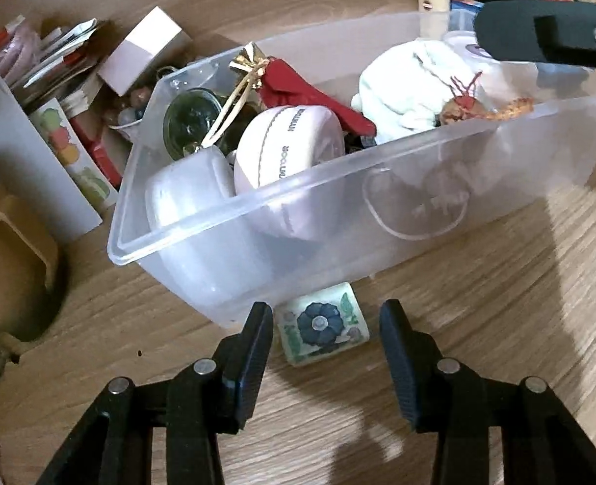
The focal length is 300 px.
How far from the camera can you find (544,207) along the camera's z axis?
0.136 m

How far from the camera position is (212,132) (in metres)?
0.127

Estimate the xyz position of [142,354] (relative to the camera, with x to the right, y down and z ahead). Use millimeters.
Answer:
(-84, 60, 138)

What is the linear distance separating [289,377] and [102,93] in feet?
0.809

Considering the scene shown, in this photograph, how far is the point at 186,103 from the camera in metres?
0.134

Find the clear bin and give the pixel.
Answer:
(426, 191)

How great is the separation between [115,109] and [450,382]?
27.1 cm

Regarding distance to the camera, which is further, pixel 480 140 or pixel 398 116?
pixel 398 116

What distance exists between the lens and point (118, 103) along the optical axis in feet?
0.643

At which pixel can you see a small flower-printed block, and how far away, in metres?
(323, 331), 0.127 metres

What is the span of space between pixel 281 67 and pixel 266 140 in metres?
0.058

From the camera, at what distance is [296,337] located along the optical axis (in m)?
0.128

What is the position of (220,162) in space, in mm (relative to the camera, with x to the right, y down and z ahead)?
(-31, -31, 112)

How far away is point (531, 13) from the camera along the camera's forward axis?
43 millimetres

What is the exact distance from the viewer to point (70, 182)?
177mm

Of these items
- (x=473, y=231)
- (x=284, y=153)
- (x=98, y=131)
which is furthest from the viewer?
(x=98, y=131)

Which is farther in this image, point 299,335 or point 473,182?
point 299,335

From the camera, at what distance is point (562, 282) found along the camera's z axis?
0.109m

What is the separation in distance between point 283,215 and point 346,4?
12.39 inches
